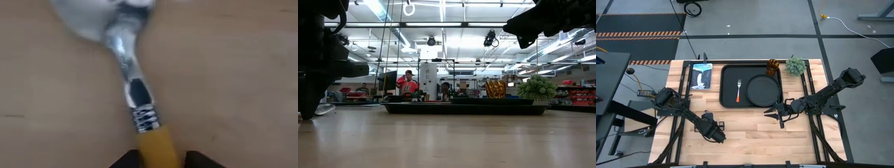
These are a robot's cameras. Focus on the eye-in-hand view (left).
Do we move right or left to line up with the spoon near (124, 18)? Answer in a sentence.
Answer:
With respect to the fingers, the spoon near (124, 18) is located on the left.
